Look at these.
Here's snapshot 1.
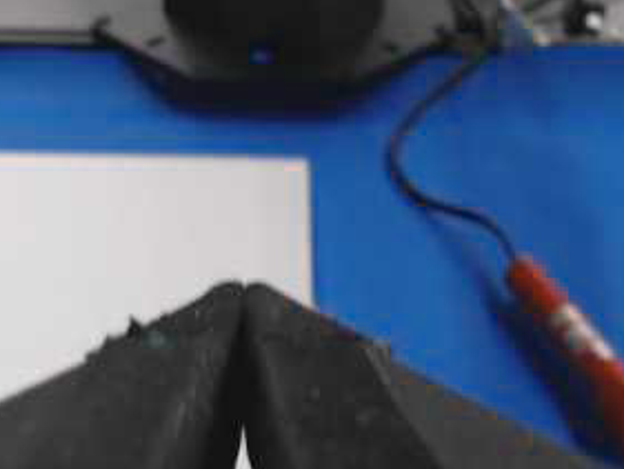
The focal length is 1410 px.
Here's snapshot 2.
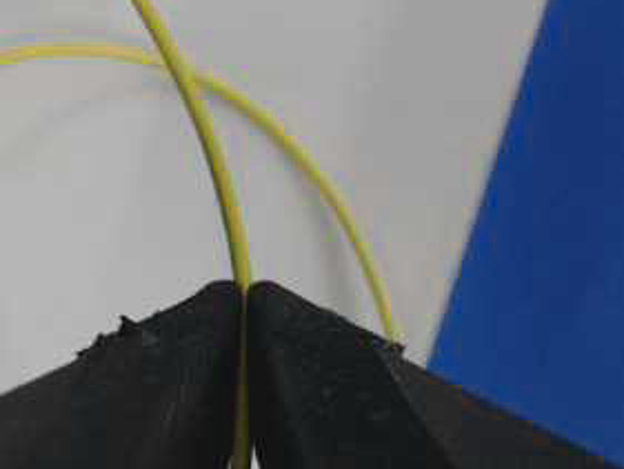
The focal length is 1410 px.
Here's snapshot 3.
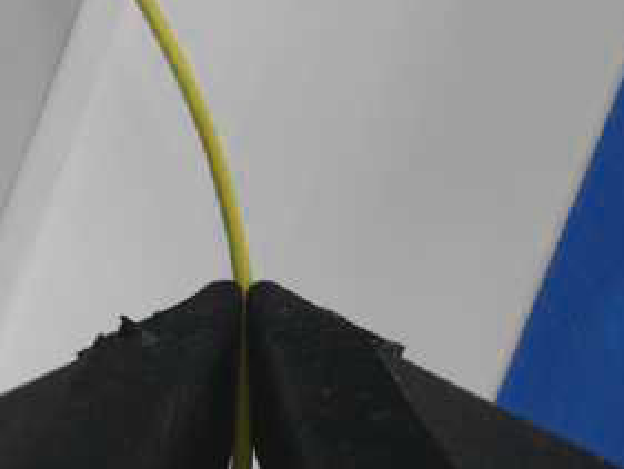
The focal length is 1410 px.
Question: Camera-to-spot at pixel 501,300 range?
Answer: Approximately 22.8 cm.

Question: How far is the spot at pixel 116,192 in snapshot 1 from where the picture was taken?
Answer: Approximately 68.9 cm.

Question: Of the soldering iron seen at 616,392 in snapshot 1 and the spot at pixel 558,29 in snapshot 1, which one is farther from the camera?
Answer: The spot at pixel 558,29 in snapshot 1.

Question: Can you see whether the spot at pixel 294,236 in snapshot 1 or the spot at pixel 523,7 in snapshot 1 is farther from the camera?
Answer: The spot at pixel 523,7 in snapshot 1.

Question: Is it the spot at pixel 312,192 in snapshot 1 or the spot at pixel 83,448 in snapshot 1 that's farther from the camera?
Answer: The spot at pixel 312,192 in snapshot 1.

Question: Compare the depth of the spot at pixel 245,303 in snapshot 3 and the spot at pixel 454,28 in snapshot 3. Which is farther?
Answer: The spot at pixel 454,28 in snapshot 3.

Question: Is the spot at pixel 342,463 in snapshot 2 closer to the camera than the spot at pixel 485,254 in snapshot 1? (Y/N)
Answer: Y.

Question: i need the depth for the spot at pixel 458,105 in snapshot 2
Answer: Approximately 28.7 cm.

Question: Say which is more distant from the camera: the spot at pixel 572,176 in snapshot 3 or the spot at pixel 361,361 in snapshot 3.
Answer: The spot at pixel 572,176 in snapshot 3.

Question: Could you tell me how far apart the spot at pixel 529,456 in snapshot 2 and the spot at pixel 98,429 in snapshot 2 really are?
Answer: Approximately 2.8 cm.

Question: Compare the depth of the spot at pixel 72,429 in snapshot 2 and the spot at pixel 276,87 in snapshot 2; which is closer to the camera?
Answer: The spot at pixel 72,429 in snapshot 2.

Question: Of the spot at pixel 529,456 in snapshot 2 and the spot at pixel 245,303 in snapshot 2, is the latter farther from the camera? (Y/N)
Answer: Y.

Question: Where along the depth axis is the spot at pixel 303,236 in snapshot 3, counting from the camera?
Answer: Approximately 22.1 cm.

